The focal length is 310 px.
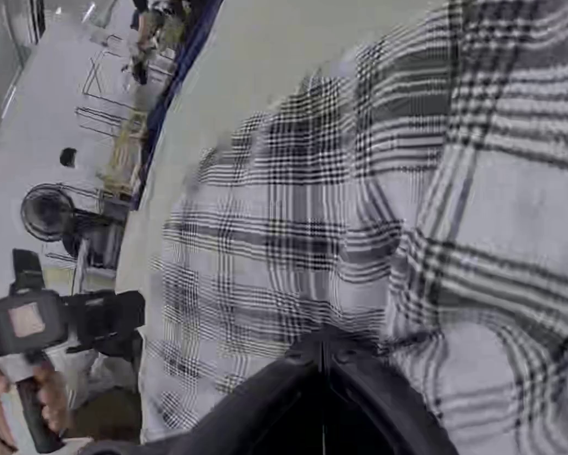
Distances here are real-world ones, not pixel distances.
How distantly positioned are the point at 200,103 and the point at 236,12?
222 mm

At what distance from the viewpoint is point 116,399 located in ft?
3.09

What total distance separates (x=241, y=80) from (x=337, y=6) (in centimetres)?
19.6

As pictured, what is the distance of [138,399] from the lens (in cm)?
102.5

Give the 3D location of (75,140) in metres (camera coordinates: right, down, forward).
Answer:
(-3.520, -1.339, 4.351)

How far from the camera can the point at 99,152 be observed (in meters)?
2.68

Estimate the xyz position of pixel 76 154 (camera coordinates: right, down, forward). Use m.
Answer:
(-2.079, -0.662, 2.629)

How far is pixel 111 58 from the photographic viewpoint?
436.5cm

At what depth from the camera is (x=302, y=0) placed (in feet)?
0.94

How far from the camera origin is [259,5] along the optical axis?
16.92 inches

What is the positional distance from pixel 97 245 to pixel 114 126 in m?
2.11

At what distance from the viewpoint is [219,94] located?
46.7 centimetres

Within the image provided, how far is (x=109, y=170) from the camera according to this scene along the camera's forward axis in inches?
101.93

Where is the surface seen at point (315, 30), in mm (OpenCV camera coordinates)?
(25, -179, 245)

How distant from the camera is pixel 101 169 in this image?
2.68 m

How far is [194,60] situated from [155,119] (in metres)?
0.37

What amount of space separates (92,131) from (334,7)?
5515 millimetres
